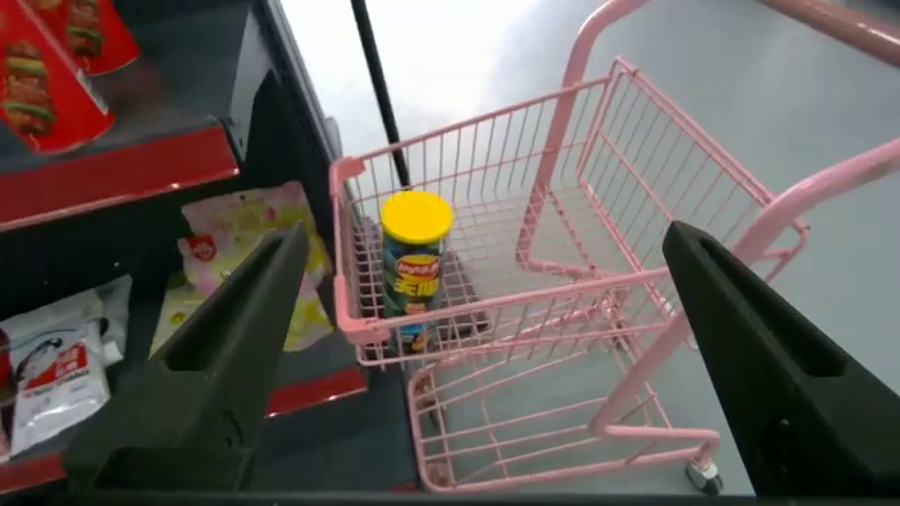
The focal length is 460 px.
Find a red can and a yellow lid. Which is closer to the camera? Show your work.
Red can: pixel (54, 113), depth ≈ 34.7 cm
Yellow lid: pixel (416, 212), depth ≈ 43.9 cm
Compare the depths: 34.7 < 43.9
Answer: red can
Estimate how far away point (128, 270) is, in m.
0.83
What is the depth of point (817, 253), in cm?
139.3
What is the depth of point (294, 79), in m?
0.65
